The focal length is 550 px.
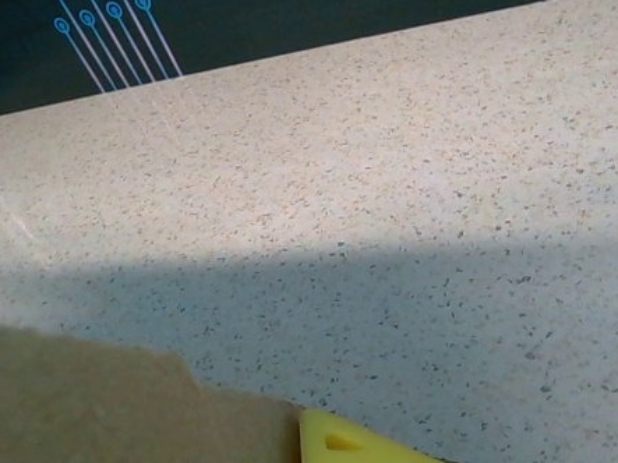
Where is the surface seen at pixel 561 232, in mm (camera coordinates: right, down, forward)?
(134, 1, 298)

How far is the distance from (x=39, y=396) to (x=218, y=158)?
1.399 ft

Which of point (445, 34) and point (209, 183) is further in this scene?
point (445, 34)

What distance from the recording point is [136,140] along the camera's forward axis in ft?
1.724

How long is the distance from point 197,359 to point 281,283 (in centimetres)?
6.8

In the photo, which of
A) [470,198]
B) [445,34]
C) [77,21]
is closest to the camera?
[470,198]

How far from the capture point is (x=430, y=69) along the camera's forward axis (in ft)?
1.449

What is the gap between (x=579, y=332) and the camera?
0.843 feet

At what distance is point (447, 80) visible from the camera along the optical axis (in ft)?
1.393

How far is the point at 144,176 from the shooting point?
1.554 feet

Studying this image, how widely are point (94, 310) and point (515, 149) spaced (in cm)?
30.1

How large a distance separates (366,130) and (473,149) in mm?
86

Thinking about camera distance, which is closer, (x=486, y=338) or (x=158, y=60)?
(x=486, y=338)

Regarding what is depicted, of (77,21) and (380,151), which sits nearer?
(380,151)

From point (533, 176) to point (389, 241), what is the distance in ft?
0.304

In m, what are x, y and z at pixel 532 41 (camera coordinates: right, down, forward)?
(0.168, -0.143, 0.423)

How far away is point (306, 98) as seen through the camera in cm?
47.4

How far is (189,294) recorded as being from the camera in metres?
0.356

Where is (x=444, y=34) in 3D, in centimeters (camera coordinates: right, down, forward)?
(11.3, -16.6, 47.0)

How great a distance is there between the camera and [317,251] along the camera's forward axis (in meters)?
0.346

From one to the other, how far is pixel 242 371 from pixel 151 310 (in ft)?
0.299

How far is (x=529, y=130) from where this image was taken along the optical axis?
0.358 m

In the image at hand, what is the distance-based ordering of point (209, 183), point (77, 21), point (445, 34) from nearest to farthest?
point (209, 183)
point (445, 34)
point (77, 21)
